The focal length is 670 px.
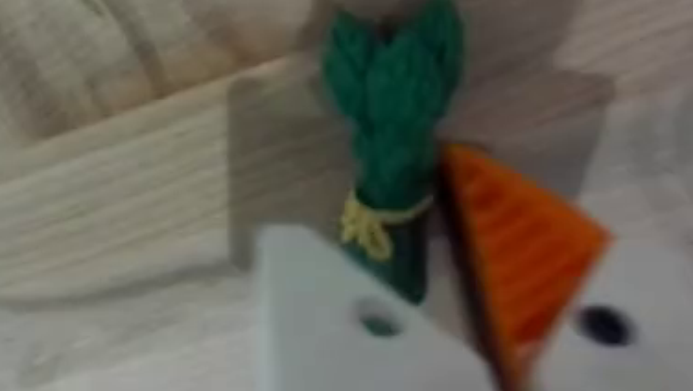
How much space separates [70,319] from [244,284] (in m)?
0.06

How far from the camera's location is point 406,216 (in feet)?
0.65

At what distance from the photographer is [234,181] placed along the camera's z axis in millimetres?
196

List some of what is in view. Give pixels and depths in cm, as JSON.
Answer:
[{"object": "green vegetable", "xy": [397, 128], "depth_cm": 17.4}]

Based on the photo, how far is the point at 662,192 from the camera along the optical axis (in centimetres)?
22.0

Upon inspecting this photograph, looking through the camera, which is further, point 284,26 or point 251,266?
point 251,266

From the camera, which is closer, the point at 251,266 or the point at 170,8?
the point at 170,8

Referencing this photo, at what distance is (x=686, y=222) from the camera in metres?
0.23

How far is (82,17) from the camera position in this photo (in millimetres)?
166

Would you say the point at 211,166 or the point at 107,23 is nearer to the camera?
the point at 107,23

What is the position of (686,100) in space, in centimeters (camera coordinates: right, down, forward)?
(9.5, -2.7, 20.5)

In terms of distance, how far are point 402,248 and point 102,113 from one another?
0.09 metres

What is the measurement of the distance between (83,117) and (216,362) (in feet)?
0.32

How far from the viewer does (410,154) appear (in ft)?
0.64

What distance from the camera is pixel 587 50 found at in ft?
0.63

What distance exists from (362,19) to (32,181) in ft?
0.34

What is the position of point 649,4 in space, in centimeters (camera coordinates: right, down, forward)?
(7.9, -5.1, 18.9)

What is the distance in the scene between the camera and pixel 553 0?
18.5cm
